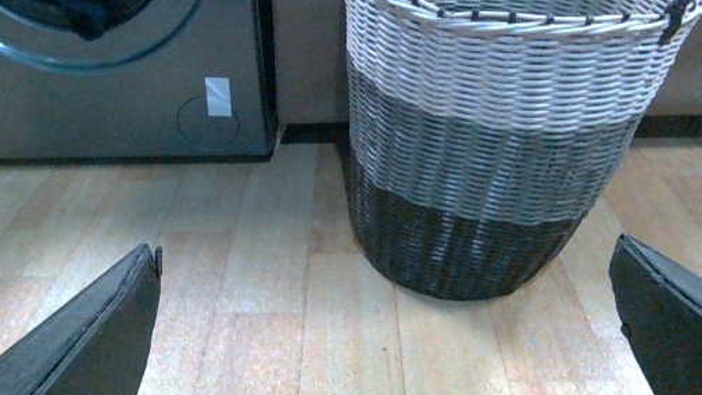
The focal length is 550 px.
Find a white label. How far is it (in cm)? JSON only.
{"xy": [215, 85], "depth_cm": 94.1}
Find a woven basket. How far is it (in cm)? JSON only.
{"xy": [511, 53], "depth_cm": 55.0}
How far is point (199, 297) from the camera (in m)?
0.786
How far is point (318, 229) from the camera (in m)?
0.901
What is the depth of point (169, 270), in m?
0.830
